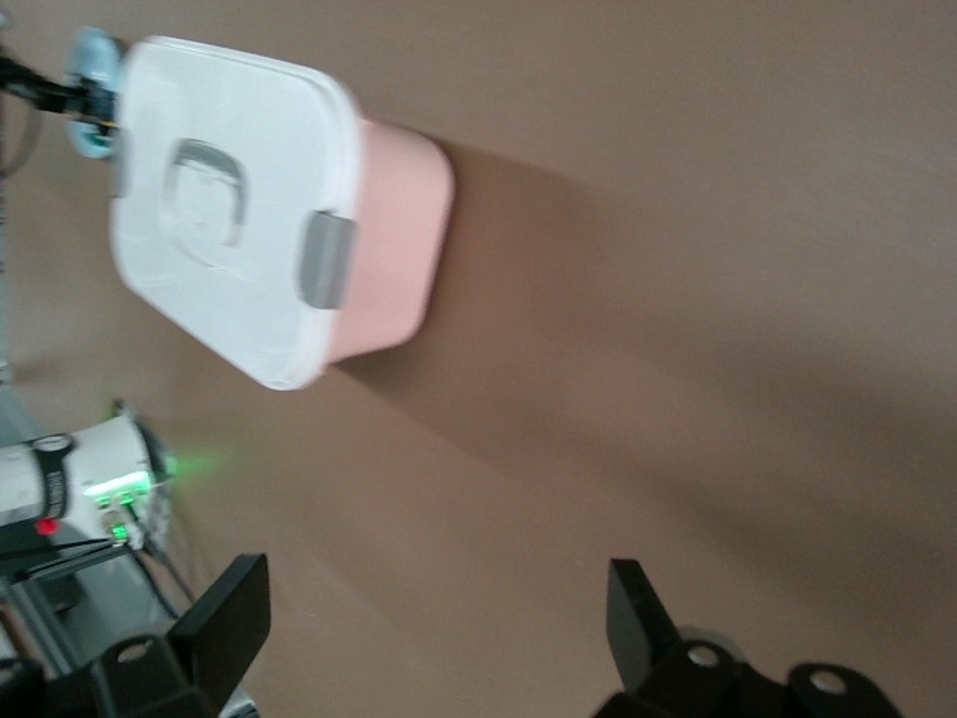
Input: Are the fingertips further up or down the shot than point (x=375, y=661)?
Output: up
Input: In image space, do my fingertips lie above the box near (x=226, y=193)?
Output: no
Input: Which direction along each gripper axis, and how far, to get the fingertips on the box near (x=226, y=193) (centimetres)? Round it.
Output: 19 centimeters to the left, 16 centimeters up and 32 centimeters forward
